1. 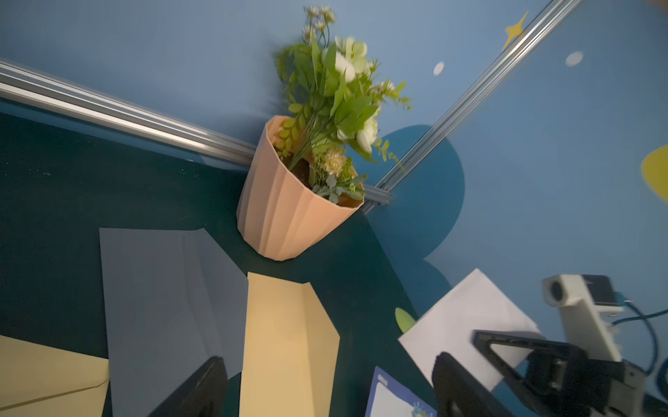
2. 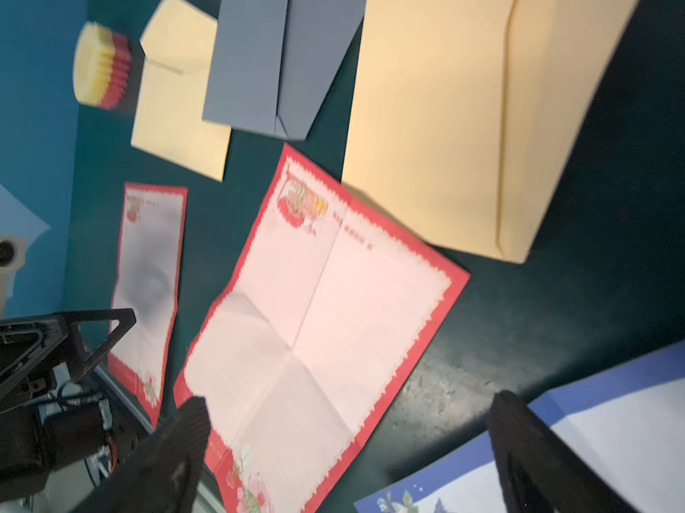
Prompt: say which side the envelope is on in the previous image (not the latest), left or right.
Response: Left

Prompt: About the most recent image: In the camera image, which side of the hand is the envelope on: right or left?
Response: Right

